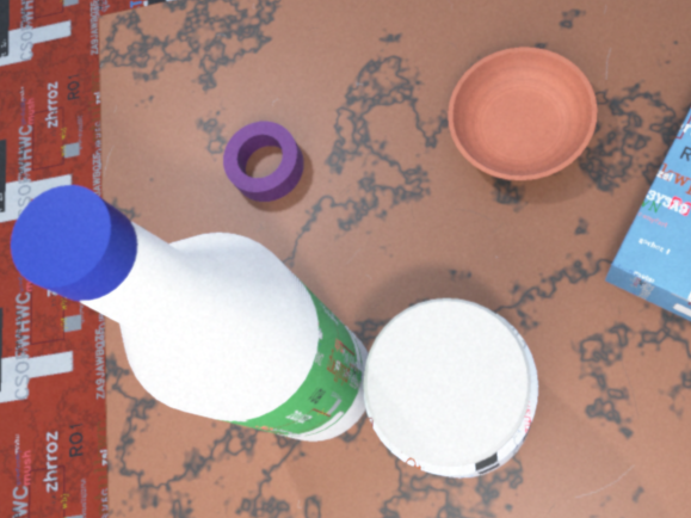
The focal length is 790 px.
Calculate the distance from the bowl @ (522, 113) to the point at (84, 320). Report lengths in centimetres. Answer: about 93.0 centimeters
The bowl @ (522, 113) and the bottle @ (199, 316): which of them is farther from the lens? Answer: the bowl
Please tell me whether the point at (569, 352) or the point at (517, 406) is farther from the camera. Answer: the point at (569, 352)
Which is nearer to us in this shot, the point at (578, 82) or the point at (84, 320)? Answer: the point at (578, 82)
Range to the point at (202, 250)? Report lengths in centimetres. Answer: about 29.7 centimeters
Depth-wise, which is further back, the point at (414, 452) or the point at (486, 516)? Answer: the point at (486, 516)
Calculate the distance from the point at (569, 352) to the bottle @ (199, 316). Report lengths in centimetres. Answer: about 27.5 centimeters
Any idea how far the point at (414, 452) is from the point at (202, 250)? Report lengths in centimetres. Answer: about 15.1 centimeters
